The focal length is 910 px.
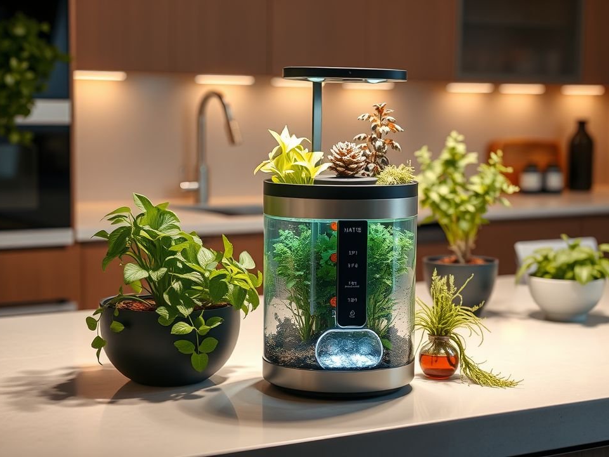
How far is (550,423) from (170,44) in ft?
8.75

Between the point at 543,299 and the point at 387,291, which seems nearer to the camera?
the point at 387,291

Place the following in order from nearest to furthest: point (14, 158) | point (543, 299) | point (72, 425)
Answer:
point (72, 425) < point (543, 299) < point (14, 158)

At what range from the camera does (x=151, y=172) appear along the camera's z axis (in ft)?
12.9

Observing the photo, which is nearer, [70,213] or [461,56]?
[70,213]

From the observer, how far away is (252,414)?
1114mm

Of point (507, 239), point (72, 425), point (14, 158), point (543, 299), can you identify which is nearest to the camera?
point (72, 425)

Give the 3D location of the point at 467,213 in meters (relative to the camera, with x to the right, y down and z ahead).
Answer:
(0.32, -0.03, 1.79)

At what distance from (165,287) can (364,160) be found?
32 cm

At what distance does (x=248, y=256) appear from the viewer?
4.07ft

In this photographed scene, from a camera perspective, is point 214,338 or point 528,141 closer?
point 214,338

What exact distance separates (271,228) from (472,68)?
10.3ft

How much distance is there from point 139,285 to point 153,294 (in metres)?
0.02

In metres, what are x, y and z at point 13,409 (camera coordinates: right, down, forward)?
(-0.36, 0.23, 1.14)

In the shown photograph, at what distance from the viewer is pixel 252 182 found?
13.5 feet

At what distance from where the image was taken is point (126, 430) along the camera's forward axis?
1.05m

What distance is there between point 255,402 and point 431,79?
3.01m

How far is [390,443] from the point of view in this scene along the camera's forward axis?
3.42ft

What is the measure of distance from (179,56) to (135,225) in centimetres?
240

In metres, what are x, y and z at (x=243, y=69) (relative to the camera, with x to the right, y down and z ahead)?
(-0.24, -0.63, 3.62)

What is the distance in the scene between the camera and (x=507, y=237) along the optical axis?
12.3 ft

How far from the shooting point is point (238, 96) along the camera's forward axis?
158 inches

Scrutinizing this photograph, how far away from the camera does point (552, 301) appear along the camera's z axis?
1.66m
